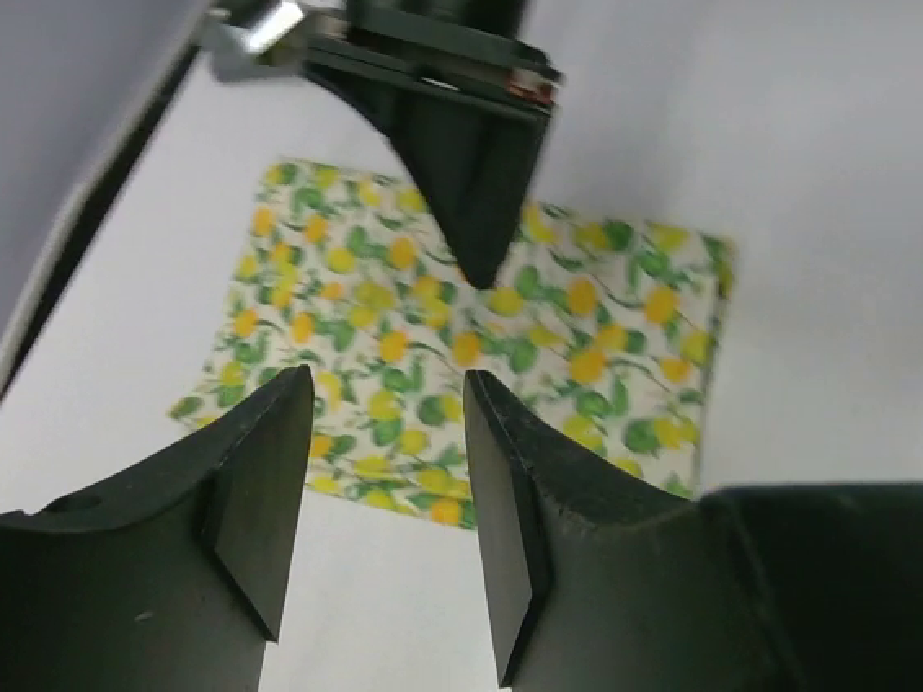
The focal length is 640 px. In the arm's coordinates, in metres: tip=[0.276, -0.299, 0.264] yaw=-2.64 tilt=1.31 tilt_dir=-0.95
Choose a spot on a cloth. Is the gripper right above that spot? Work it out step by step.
Cloth: pixel (599, 320)
Where the gripper would land: (584, 490)
Error right in the image: about 0.020 m
Error up in the image: about 0.097 m
Image right, in the arm's axes = (cos(yaw), sin(yaw)) = (cos(-2.64), sin(-2.64)) = (-0.877, -0.481)
Image up, in the arm's axes = (-sin(yaw), cos(yaw)) = (0.481, -0.877)
Move = error right * image right + error up * image up = 0.020 * (-0.877, -0.481) + 0.097 * (0.481, -0.877) = (0.029, -0.095) m
Goal = tip + move = (0.276, -0.299) + (0.029, -0.095) = (0.305, -0.394) m
Distance to move = sqrt(0.029^2 + (-0.095)^2) = 0.099 m
Lined up (within 0.02 m)? 0.099 >= 0.02, so no
